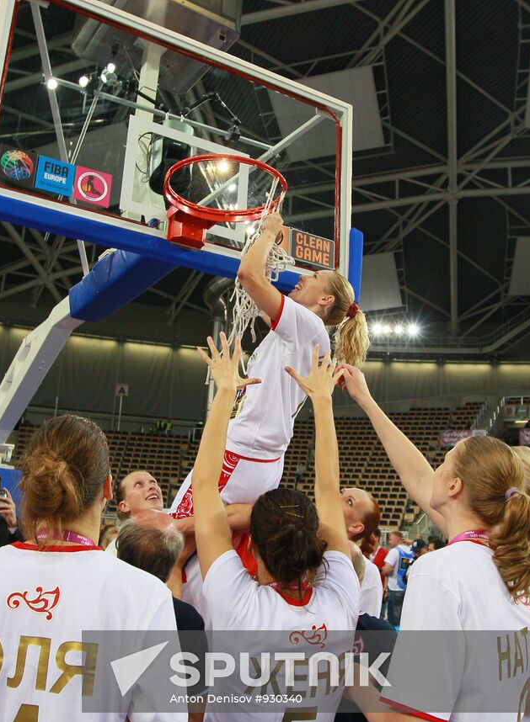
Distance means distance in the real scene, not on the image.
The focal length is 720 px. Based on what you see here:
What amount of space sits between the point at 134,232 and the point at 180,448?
2131cm

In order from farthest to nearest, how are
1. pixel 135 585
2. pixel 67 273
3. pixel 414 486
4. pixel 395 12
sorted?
pixel 67 273 > pixel 395 12 > pixel 414 486 > pixel 135 585

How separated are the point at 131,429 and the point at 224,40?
870 inches

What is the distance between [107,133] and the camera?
5429 millimetres

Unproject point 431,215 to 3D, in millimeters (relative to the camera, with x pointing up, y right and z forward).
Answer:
(4549, 5221, 22708)

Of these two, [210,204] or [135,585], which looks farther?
[210,204]

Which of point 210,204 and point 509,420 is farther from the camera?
point 509,420

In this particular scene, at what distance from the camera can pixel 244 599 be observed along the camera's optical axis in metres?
2.12

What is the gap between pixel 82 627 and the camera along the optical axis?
185 cm

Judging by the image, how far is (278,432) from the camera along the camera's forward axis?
11.0ft

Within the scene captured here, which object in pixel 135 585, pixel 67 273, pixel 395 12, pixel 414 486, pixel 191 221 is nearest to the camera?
pixel 135 585

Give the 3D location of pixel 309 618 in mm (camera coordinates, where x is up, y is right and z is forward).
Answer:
(-760, 132, 2129)

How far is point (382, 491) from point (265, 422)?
2084cm

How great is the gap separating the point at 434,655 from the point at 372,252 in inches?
863

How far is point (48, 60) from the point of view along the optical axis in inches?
215

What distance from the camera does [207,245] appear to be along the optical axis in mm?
5280

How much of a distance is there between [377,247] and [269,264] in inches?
759

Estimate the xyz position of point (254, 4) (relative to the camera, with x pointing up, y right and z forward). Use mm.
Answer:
(7399, -210, 15084)

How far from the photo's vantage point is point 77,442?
2.05 m

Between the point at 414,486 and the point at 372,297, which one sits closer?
the point at 414,486

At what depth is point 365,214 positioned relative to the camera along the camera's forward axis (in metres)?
22.1

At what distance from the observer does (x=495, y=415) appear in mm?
26795

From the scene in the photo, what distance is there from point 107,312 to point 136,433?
67.8ft
